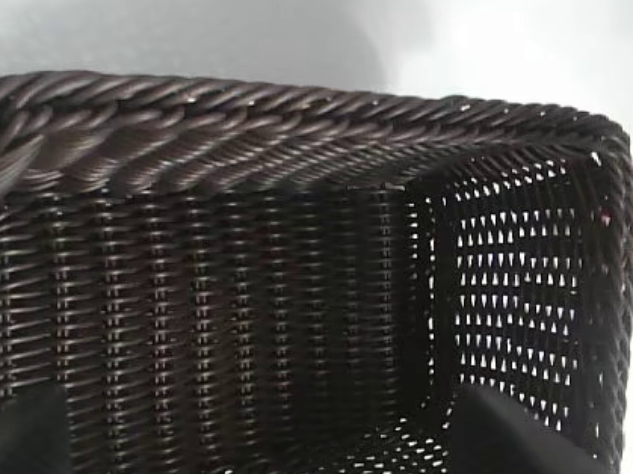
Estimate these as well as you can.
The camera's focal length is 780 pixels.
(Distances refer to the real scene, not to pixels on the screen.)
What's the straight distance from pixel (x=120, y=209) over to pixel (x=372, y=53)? 15.3 centimetres.
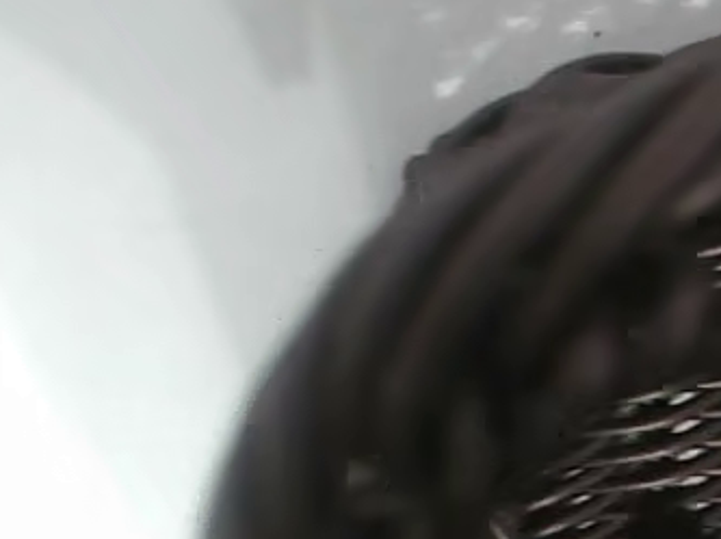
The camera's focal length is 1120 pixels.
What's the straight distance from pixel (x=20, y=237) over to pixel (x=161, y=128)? 2.5 centimetres.
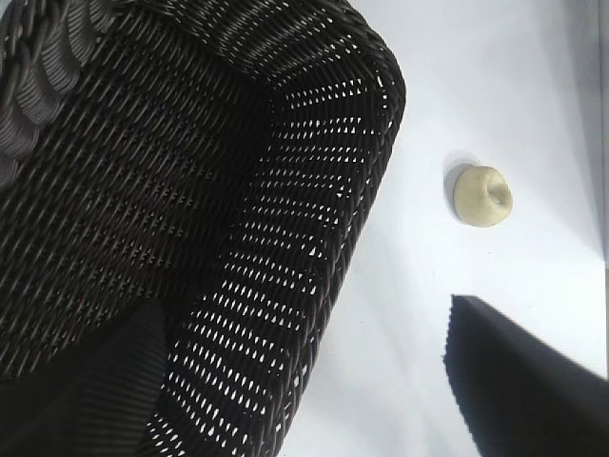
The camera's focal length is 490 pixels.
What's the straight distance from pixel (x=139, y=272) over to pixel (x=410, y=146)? 27.2 centimetres.
